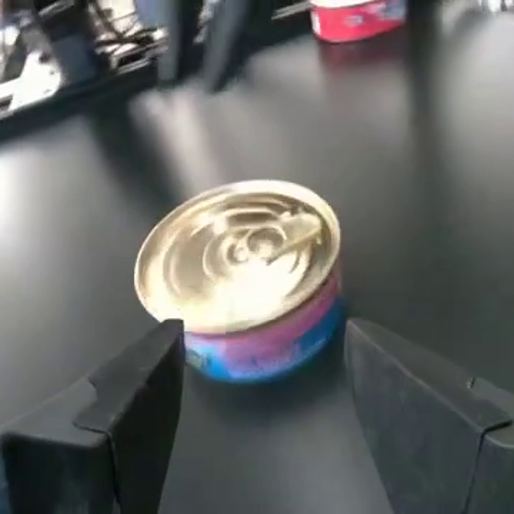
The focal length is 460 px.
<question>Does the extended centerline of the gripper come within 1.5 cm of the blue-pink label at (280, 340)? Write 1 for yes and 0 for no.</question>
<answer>0</answer>
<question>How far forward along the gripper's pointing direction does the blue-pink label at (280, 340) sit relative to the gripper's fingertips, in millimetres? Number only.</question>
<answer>49</answer>
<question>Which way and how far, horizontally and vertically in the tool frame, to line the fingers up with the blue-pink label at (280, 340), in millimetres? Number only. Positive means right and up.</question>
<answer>(8, -27)</answer>
